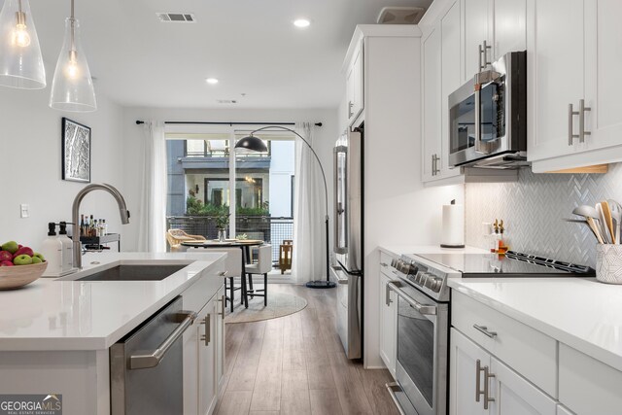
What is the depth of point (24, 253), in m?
1.60
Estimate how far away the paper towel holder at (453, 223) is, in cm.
314.1
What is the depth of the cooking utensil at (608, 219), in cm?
174.4
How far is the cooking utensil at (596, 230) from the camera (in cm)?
176.9
